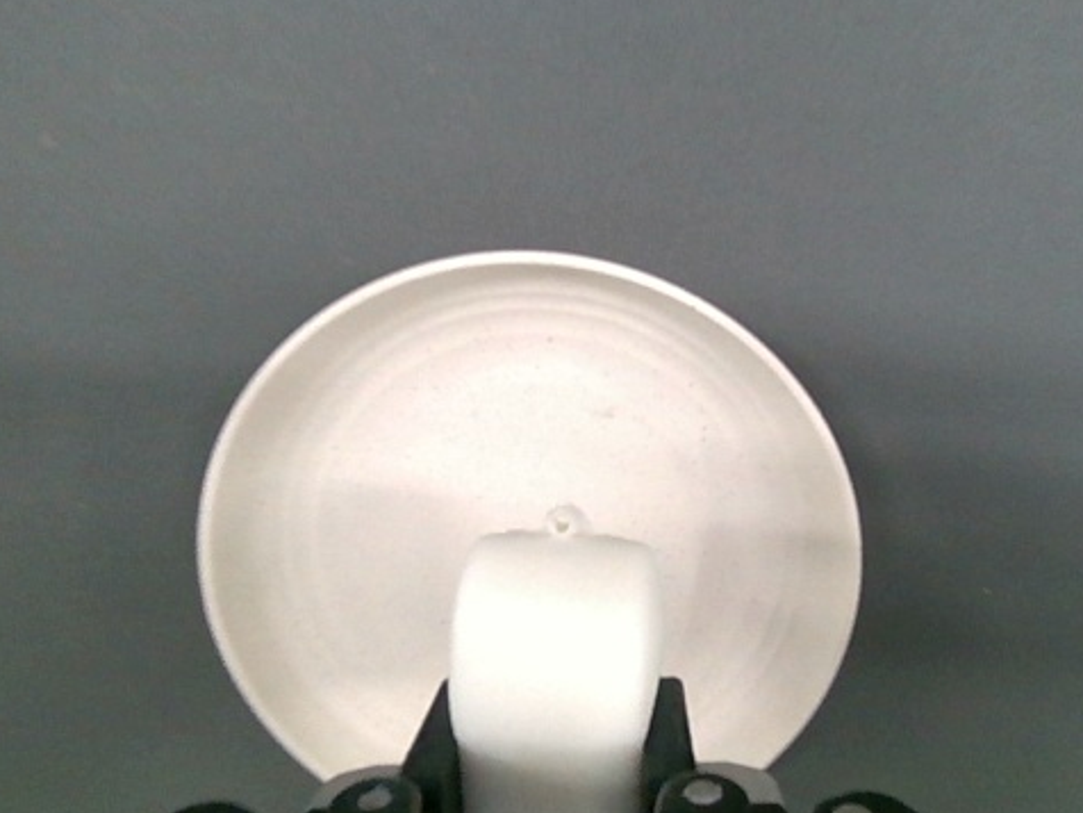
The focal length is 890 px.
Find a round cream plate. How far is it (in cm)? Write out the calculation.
Position in the image: (467, 395)
Edges: (199, 522), (854, 501)
Apparent span = sqrt((854 - 199)^2 + (522 - 501)^2) = 655 px
Physical span ≈ 19.6 cm
Depth = focal length * physical span / apparent span = 890 * 19.6 / 655 = 26.6 cm
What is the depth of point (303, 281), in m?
0.270
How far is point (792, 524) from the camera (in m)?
0.277
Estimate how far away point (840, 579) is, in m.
0.271
